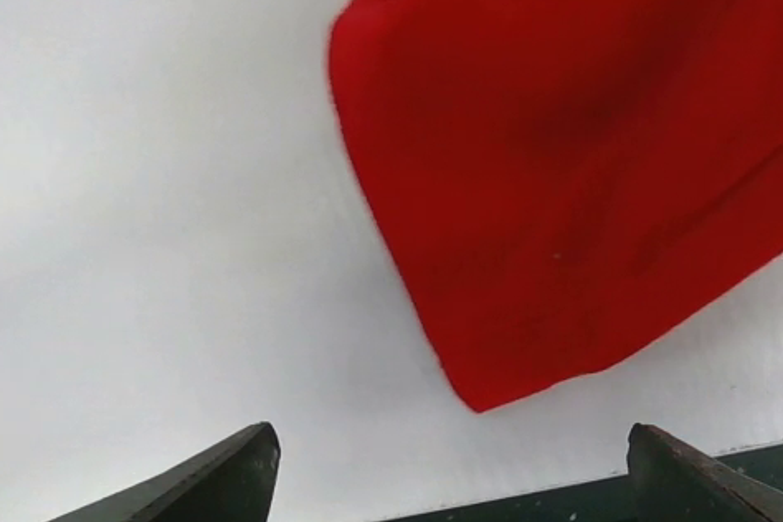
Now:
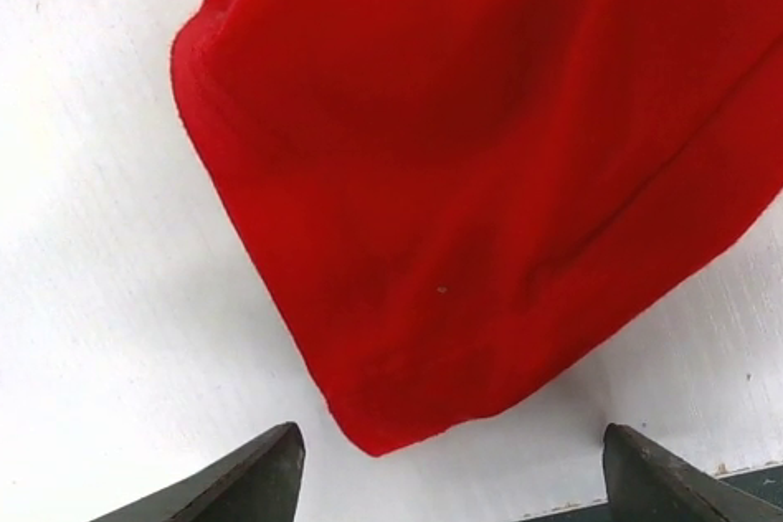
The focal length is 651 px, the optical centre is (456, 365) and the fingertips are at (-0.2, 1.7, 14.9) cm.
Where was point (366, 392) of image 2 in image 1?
[476, 350]
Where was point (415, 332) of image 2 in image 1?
[530, 294]
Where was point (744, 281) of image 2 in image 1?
out of view
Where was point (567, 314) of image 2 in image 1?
[675, 278]
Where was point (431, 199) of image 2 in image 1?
[555, 173]
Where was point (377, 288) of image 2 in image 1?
[497, 253]
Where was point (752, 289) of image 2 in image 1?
out of view
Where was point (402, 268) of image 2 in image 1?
[522, 235]
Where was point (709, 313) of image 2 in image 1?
out of view
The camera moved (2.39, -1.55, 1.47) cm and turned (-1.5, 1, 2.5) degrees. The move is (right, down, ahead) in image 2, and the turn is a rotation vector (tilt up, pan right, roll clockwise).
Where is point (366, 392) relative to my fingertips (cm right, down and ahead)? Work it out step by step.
Match in image 1: (476, 350)
Lens distortion: small
Without the rotation = (476, 350) rotated by (1.5, -1, -2.5) degrees = (464, 332)
Disparity in x = 464 - 366 = 98 px
Pixels from centre = 464 - 456 = 8 px
Depth = (focal length · move right - pixels from centre · move ahead) / disparity = (651 · 2.39 - 8 · 1.47) / 98 = (1555.89 - 11.76) / 98 = 1544.13 / 98 = 15.8 cm
Right of the camera = (x - centre x) · depth / focal length = (366 - 456) · 15.8 / 651 = -2.2 cm
Down from the camera = (y - centre y) · depth / focal length = (392 - 365) · 15.8 / 651 = 0.7 cm
Offset = (right, down, depth) - fingertips = (-2.2, 0.7, 15.8) - (-0.2, 1.7, 14.9) = (-2.0, -1.0, 0.9) cm
Between the fingers? maybe
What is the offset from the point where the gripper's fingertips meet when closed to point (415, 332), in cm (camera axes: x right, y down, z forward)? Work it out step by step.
Match in image 1: (530, 294)
Lens distortion: small
Without the rotation = (530, 294) rotated by (1.5, -1, -2.5) degrees = (515, 274)
Disparity in x = 515 - 415 = 100 px
Pixels from centre = 515 - 456 = 59 px
Depth = (focal length · move right - pixels from centre · move ahead) / disparity = (651 · 2.39 - 59 · 1.47) / 100 = (1555.89 - 86.73) / 100 = 1469.16 / 100 = 14.7 cm
Right of the camera = (x - centre x) · depth / focal length = (415 - 456) · 14.7 / 651 = -0.9 cm
Down from the camera = (y - centre y) · depth / focal length = (332 - 365) · 14.7 / 651 = -0.7 cm
Offset = (right, down, depth) - fingertips = (-0.9, -0.7, 14.7) - (-0.2, 1.7, 14.9) = (-0.7, -2.4, -0.2) cm
Between the fingers? no
